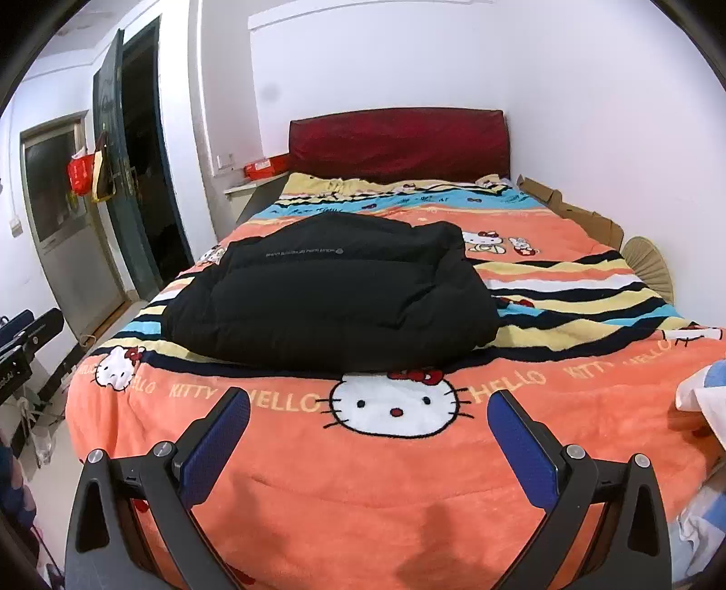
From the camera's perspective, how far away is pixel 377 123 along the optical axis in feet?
4.861

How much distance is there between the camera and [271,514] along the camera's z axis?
0.184m

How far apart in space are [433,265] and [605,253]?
58.9 centimetres

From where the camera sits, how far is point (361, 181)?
160.0 cm

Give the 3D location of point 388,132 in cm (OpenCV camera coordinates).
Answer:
(11.6, -110.2, 149.6)

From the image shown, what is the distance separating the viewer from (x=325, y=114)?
1571 mm

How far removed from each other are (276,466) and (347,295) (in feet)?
0.683

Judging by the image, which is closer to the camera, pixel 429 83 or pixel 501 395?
pixel 501 395

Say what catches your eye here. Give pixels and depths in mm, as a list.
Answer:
- dark red headboard (399,140): 1513 mm
- orange blanket (363,499): 200 mm

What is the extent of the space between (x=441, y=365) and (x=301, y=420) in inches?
7.10

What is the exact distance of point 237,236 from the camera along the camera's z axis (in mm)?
1076

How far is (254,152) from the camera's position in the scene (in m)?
1.654

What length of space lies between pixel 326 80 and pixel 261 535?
217.4cm

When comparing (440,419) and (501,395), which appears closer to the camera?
(501,395)

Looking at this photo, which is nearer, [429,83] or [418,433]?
[418,433]

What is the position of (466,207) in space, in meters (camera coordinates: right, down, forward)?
(0.435, -0.454, 1.147)

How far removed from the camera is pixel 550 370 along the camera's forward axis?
0.306 metres

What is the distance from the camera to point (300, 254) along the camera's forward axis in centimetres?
37.5
